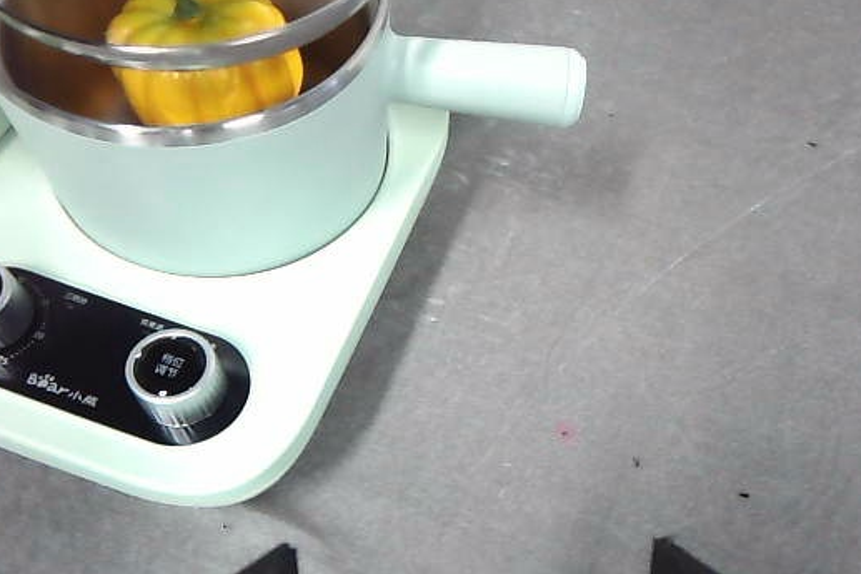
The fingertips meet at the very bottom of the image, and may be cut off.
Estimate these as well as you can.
What's the distance between the gripper's fingertips and the small steamer at (207, 175)? 20.7 cm
How big is the sideways gap from the hand to the yellow-orange pumpkin at (209, 97), and which way? 11.2 cm left
Give the along-axis distance from the fingertip plane to the yellow-orange pumpkin at (209, 97). 23.9 cm
in the cam frame, jaws up or down toward the yellow-orange pumpkin at (209, 97) up
